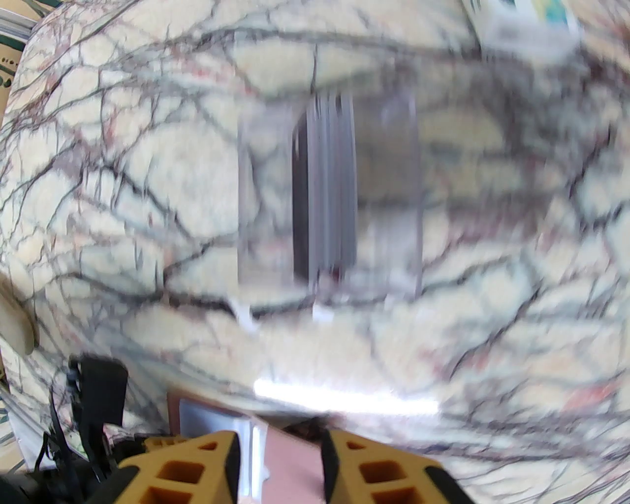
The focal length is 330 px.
**Distance between pixel [376, 118] and pixel [453, 260] please
Measure in centimetres. Leave out the unit.**
10.7

**Distance between pixel [209, 26] and pixel [109, 28] please
Measure in centimetres. Leave out the unit.**
16.0

**Distance between pixel [293, 371] and pixel [535, 238] please
Measure in centimetres. Leave out the unit.**
20.0

**Distance of pixel [376, 118] from the lens (centimetres)? Leave out the unit.**
20.4

**the depth at pixel [209, 26] (centimetres)? Leave out the unit.**
23.4

